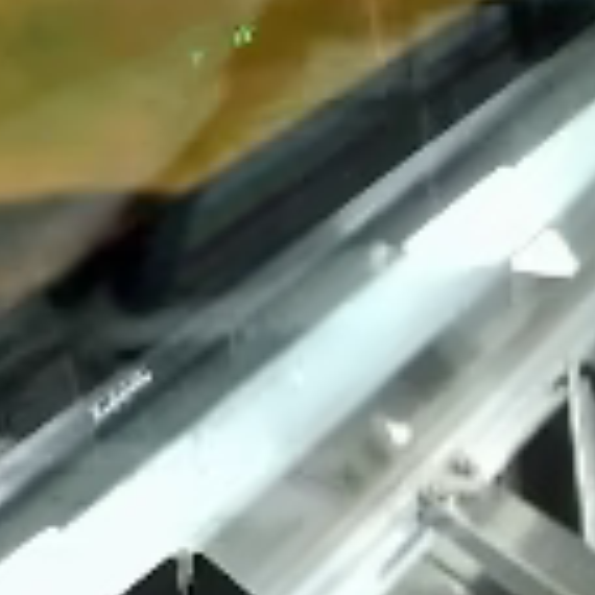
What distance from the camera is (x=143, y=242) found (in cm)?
42.1

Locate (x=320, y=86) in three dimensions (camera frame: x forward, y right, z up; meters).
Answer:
(0.481, 0.008, 0.079)

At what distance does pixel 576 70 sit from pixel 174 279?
275 millimetres

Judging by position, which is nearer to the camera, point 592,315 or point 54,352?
point 54,352

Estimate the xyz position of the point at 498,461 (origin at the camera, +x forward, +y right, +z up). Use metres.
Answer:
(0.559, 0.088, -0.073)

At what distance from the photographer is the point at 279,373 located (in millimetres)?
462

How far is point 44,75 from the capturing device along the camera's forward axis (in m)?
0.376

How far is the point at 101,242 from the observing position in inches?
15.99

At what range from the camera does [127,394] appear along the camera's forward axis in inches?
16.54

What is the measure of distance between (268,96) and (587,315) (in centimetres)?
24.1

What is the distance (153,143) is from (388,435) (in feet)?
0.588

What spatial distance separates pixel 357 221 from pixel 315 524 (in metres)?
0.122

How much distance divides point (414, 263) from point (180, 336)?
126 millimetres

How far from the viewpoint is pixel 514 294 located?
593mm

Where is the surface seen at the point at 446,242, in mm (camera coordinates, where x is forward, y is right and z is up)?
(542, 62, 23)

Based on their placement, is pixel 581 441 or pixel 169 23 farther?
pixel 581 441

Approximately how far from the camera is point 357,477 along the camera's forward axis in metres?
0.517

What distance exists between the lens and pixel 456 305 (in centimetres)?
54.9

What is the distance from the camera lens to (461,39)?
0.550 meters
